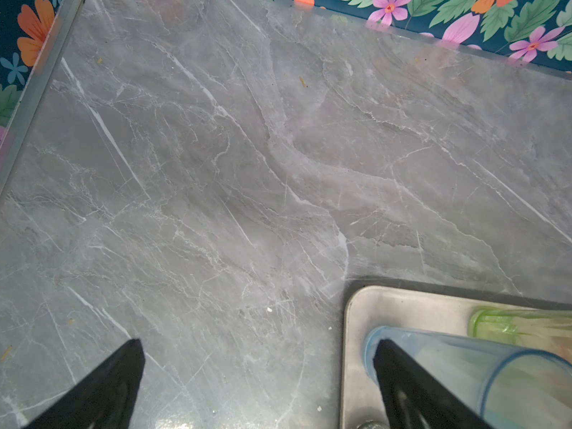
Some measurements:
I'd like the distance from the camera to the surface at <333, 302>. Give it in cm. 27.8 cm
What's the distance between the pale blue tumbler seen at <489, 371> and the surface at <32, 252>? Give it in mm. 385 mm
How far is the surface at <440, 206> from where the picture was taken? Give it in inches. 13.3 in
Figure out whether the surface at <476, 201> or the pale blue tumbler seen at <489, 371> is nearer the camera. The pale blue tumbler seen at <489, 371>
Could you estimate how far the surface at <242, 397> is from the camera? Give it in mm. 238 mm
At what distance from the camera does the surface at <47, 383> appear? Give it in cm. 20.2 cm
